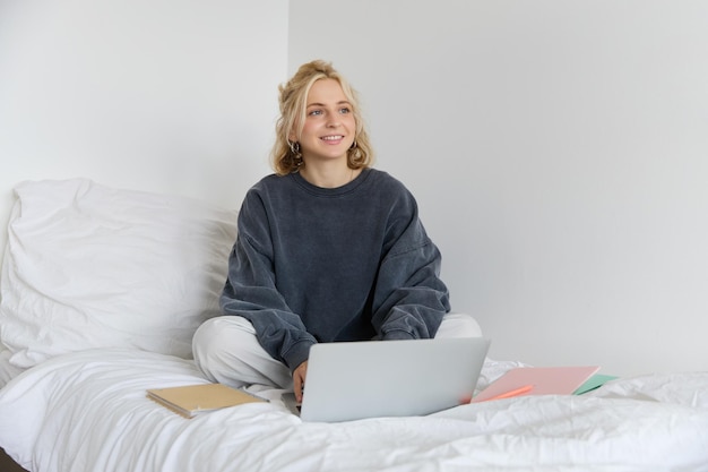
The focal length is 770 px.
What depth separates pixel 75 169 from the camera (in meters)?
1.94

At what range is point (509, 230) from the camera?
1.76 meters

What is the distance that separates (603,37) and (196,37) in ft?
3.85

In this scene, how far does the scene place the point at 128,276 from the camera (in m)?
1.73

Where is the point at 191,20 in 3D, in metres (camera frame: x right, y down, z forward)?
(-0.47, -0.62, 2.21)

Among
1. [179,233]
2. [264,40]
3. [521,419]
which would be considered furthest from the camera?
[264,40]

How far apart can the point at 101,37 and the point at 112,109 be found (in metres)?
0.18

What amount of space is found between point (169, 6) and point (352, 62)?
539mm

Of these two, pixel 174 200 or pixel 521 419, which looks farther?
pixel 174 200

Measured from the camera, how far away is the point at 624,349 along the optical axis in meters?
1.52

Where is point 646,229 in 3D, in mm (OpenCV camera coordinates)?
(563, -13, 1485)

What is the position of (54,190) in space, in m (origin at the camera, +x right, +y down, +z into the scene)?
(-0.72, -0.11, 1.84)

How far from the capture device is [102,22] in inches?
77.9

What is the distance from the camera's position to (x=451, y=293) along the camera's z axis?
192cm

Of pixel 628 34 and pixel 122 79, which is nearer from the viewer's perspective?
pixel 628 34

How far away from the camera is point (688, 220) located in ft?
4.66

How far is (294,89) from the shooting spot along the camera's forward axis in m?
1.71

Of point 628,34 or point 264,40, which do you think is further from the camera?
point 264,40

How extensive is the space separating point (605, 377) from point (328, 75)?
0.88 meters

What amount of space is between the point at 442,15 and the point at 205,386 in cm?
116

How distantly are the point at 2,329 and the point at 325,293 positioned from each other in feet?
2.33

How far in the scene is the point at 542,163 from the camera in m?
1.69

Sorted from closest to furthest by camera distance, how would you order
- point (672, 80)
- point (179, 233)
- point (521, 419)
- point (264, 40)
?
1. point (521, 419)
2. point (672, 80)
3. point (179, 233)
4. point (264, 40)
